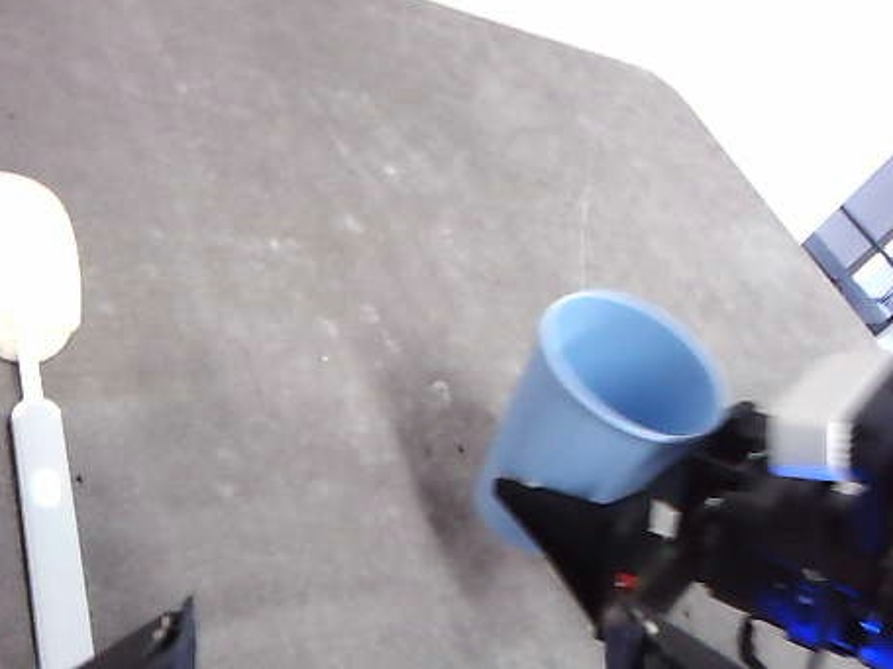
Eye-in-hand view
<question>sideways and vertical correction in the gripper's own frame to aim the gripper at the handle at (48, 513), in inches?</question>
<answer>To center the handle at (48, 513) on the tool axis, the gripper moves 5.4 inches left and 2.8 inches down.</answer>
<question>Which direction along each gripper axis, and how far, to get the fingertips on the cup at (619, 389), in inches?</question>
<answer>The fingertips will meet the cup at (619, 389) after a gripper-frame move of 4.1 inches right, 2.1 inches down and 12.0 inches forward.</answer>
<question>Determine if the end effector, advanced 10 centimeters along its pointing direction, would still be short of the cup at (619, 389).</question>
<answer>Yes</answer>
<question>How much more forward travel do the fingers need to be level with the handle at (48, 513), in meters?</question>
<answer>Looks like 0.198 meters.</answer>
